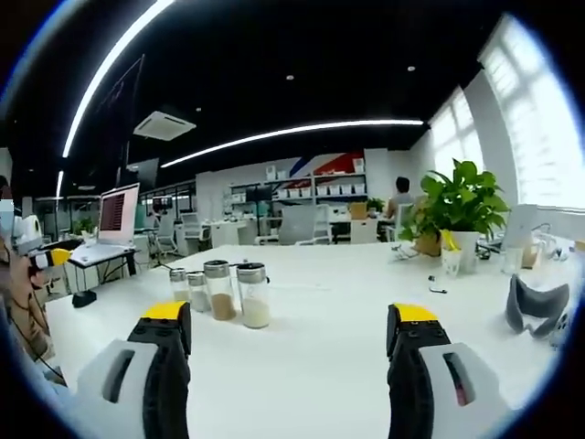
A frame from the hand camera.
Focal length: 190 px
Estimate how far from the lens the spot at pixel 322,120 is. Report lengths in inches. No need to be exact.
Somewhere near 140 in.
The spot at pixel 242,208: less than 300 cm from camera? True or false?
False.
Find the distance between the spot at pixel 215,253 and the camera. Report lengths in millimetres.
Roughly 1011 mm.
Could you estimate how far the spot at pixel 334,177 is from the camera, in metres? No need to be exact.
The spot at pixel 334,177 sits about 5.10 m away.
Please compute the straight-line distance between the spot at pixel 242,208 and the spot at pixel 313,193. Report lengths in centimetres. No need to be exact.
roughly 204 cm
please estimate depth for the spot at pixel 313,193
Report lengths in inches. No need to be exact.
The depth is 206 in.
